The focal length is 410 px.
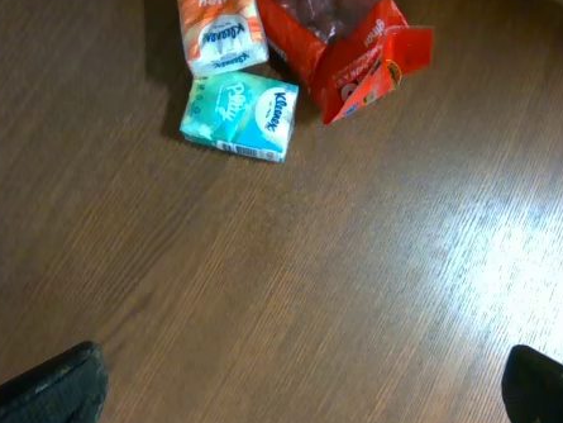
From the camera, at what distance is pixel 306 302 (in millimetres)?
306

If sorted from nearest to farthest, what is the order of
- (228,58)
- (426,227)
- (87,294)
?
1. (228,58)
2. (87,294)
3. (426,227)

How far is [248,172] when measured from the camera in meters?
0.315

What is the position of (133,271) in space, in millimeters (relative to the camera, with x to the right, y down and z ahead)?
(-106, 43, 301)

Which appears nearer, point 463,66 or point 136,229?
point 136,229

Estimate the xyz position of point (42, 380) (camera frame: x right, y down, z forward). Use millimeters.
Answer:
(-43, 31, 76)

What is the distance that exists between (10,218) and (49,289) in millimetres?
58

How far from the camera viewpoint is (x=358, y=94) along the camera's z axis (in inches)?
10.71

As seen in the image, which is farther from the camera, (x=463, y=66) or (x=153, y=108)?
(x=463, y=66)

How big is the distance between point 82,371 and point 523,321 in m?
0.331

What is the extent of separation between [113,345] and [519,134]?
35.8 centimetres

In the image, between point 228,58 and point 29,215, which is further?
point 29,215

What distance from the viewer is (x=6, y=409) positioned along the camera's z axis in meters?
0.067

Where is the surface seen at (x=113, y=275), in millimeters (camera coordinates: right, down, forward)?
(-120, 46, 300)

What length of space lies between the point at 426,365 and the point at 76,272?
0.878ft

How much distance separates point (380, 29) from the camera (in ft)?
0.880

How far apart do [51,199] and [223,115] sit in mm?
139

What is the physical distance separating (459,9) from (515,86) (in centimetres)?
8.2

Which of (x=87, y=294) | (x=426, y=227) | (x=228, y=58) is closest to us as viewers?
(x=228, y=58)

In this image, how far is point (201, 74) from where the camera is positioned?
0.286 meters

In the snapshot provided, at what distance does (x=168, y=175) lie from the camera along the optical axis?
12.23 inches

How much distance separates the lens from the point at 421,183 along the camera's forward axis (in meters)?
0.323

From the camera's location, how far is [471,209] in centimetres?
32.3
